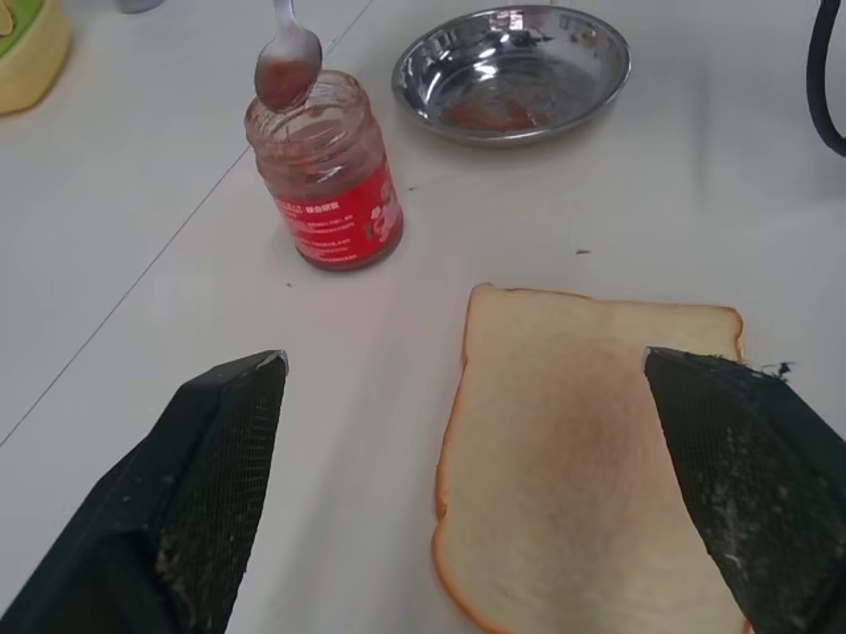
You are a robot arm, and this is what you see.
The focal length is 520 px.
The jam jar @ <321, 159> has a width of 0.052m.
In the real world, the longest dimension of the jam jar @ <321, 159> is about 0.076m.
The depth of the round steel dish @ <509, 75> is 0.333m.
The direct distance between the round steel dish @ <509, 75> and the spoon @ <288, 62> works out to 0.178m.
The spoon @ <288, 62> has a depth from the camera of 0.203m.
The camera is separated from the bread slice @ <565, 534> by 0.164m.
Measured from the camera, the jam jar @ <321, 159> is 0.209m away.
